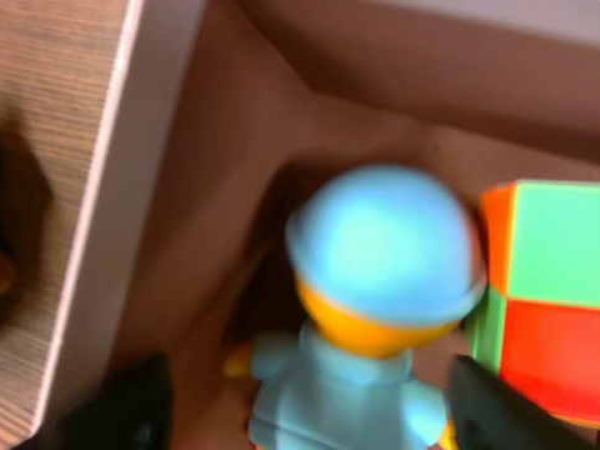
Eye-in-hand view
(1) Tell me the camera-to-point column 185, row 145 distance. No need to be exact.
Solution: 8 cm
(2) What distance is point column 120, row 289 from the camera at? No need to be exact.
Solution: 8 cm
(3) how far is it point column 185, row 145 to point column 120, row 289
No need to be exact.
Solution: 3 cm
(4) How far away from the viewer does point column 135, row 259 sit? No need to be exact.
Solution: 8 cm
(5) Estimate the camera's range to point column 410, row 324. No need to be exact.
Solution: 9 cm
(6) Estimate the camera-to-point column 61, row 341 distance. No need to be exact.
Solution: 7 cm
